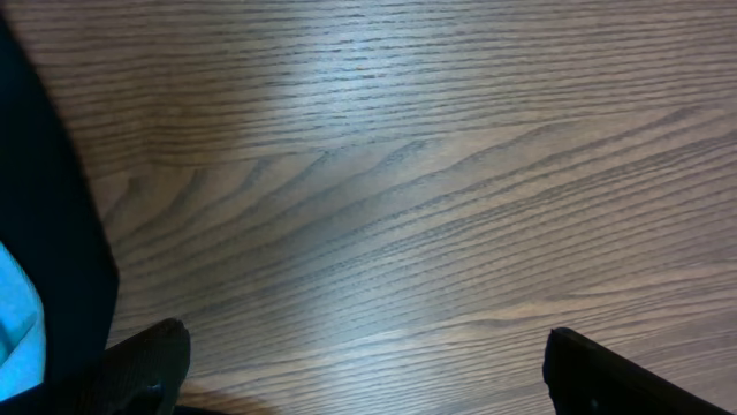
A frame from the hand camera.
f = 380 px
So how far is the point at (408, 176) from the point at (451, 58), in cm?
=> 6.7 cm.
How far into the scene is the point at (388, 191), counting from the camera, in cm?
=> 21.1 cm.
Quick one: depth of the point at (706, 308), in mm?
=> 298 mm.
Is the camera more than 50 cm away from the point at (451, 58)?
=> No.
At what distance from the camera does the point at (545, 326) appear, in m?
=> 0.266 m.
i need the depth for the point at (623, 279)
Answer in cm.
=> 26.9 cm.
